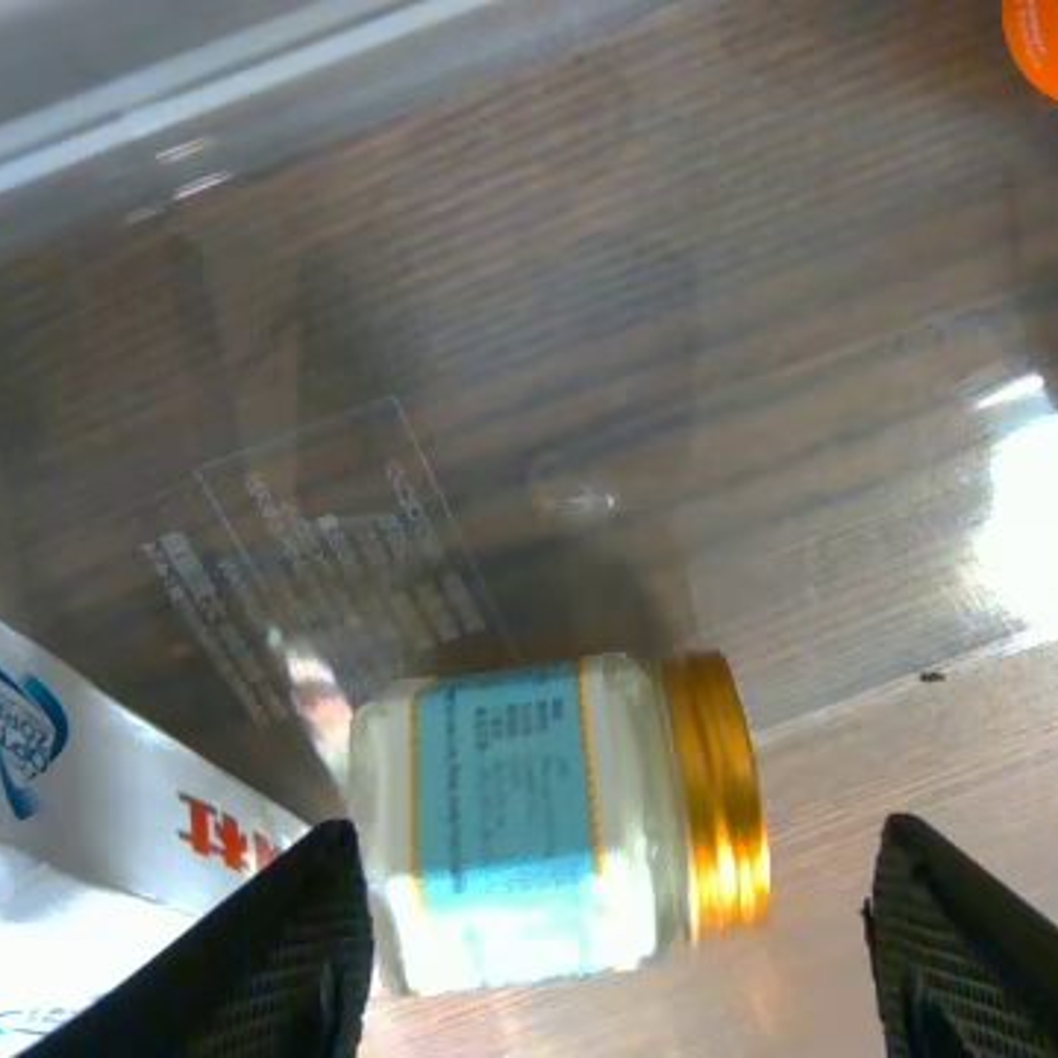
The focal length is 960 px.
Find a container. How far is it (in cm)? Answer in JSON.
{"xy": [556, 803], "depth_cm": 11.7}
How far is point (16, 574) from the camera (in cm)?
13.4
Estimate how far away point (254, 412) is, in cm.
12.9
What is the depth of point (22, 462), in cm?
12.7
